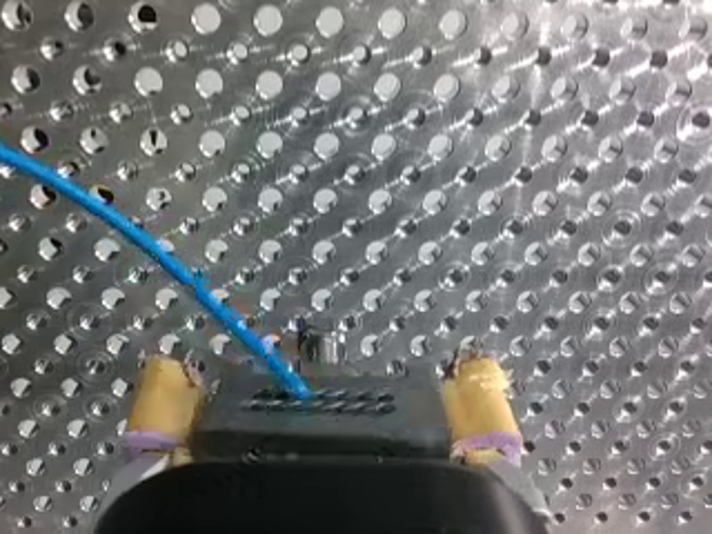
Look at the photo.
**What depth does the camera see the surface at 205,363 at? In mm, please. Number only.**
311

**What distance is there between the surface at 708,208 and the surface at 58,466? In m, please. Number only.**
0.327

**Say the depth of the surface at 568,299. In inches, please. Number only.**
12.5

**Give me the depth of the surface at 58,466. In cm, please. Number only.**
32.1

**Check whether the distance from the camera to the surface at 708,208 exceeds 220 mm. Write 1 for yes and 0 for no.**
1

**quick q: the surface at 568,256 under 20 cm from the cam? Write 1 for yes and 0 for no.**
0

